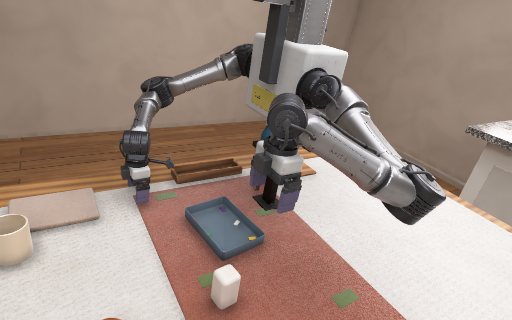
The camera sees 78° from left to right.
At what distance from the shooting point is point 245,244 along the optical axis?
0.880 metres

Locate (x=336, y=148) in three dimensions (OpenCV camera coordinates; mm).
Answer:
(150, -21, 594)

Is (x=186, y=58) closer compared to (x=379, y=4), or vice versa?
(x=186, y=58)

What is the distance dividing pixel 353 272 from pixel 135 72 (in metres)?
2.802

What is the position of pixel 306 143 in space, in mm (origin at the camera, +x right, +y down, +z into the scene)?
(94, -31, 595)

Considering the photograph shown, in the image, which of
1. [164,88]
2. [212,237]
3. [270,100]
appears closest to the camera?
[212,237]

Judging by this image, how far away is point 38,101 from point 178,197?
2.377 metres

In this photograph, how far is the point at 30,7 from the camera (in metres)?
2.416

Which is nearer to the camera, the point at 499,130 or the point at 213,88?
the point at 499,130

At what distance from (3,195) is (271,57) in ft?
3.046

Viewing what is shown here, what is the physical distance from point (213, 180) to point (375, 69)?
3391 millimetres

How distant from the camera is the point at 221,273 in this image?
70.2cm

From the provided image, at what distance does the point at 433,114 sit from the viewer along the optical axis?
3.402 m

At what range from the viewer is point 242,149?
127.58 inches

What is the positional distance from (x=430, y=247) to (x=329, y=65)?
0.681 m

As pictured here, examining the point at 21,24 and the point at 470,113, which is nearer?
the point at 21,24

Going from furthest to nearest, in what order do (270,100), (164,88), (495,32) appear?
(495,32)
(164,88)
(270,100)

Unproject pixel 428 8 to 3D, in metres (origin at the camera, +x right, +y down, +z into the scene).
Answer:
(1.792, -1.574, 3.312)

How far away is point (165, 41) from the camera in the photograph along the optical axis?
9.946ft

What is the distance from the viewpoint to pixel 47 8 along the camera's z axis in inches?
97.24

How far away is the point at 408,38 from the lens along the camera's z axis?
3532 millimetres

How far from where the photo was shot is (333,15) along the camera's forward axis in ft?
12.796

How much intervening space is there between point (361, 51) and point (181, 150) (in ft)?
8.697
